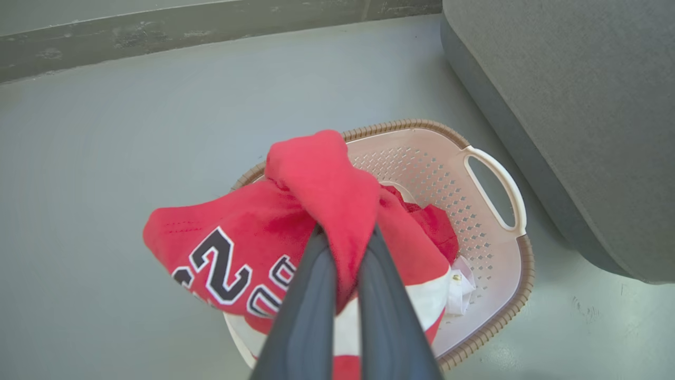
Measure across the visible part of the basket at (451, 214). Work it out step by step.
Physical span ~ 22.5 cm
Edges: (411, 120), (501, 328)
Apparent span = sqrt((501 - 411)**2 + (328 - 120)**2) = 227 px
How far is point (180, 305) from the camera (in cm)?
31.8
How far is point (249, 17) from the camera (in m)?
0.451
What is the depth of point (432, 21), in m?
0.596
